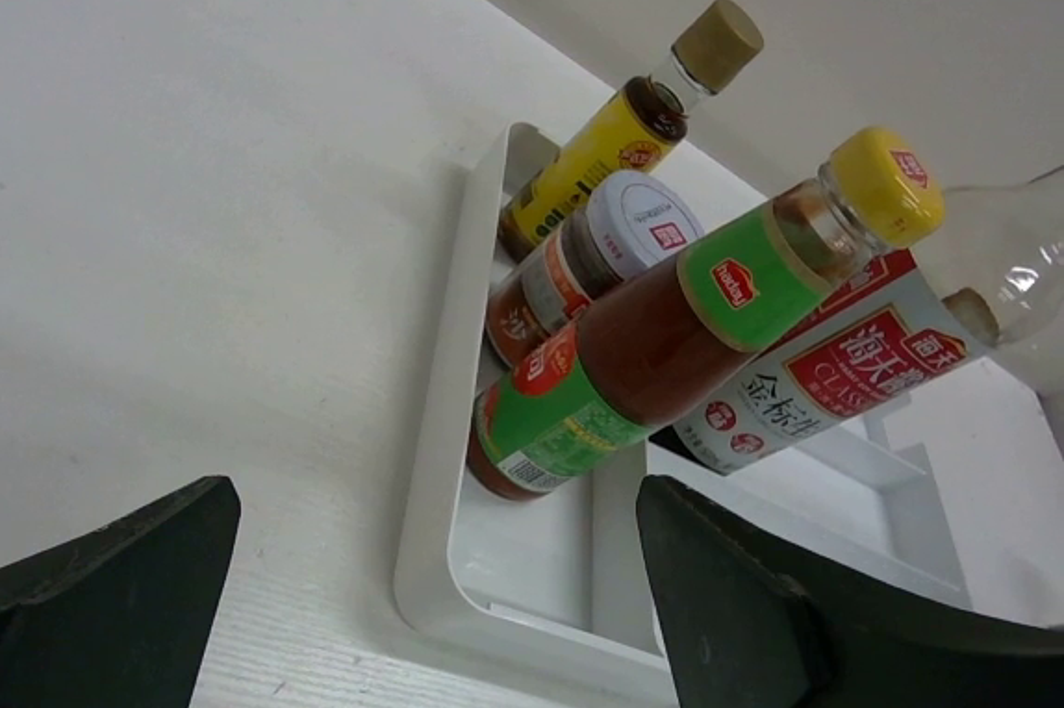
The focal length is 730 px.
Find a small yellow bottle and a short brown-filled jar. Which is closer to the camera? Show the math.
Small yellow bottle: at (638, 128), depth ~ 32.0 cm
Short brown-filled jar: at (633, 225), depth ~ 29.0 cm
Depths: 29.0 < 32.0
Answer: short brown-filled jar
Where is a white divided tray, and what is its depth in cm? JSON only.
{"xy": [538, 582], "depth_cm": 30.8}
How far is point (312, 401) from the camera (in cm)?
29.0
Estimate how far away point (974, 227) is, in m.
0.263
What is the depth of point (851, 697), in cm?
6.8
